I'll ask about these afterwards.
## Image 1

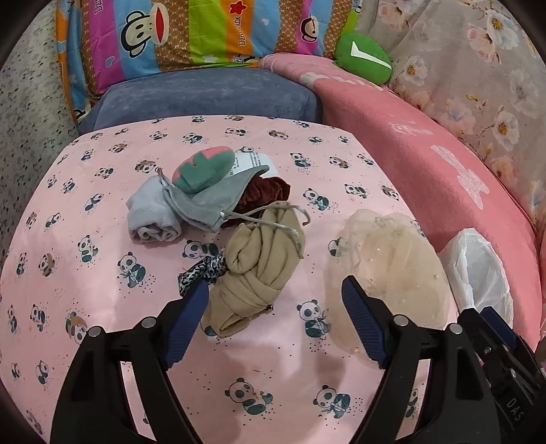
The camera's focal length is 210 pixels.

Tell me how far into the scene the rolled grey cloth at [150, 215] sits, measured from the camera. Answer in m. 0.164 meters.
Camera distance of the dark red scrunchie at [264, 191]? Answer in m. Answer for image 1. 0.198 meters.
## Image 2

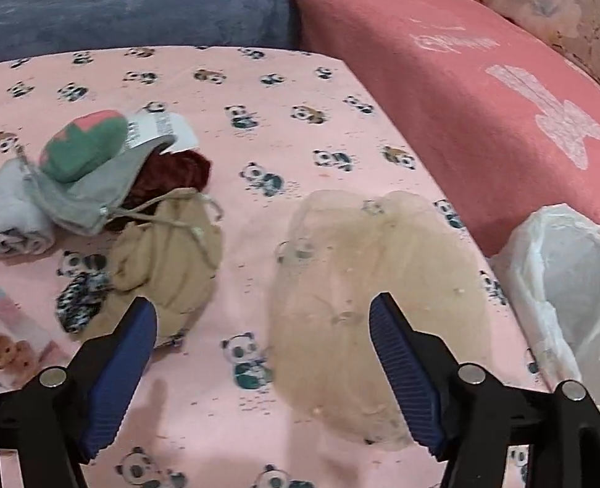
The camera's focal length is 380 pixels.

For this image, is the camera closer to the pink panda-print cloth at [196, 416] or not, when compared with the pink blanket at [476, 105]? Yes.
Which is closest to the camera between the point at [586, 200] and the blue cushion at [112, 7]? The point at [586, 200].
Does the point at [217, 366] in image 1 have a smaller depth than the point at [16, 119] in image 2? Yes.
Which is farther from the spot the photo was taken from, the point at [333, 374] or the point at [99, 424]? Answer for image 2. The point at [333, 374].
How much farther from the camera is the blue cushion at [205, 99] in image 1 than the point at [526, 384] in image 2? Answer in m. 0.214 meters.
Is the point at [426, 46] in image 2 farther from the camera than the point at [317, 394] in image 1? Yes.
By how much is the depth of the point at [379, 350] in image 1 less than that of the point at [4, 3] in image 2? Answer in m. 0.342 meters.
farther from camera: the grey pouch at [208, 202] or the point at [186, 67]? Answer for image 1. The point at [186, 67].
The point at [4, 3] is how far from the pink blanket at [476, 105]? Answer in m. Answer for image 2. 0.782 meters.
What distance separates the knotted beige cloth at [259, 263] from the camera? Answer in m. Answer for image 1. 0.143 meters.
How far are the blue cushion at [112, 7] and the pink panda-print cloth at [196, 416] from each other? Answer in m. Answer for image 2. 0.601 meters.
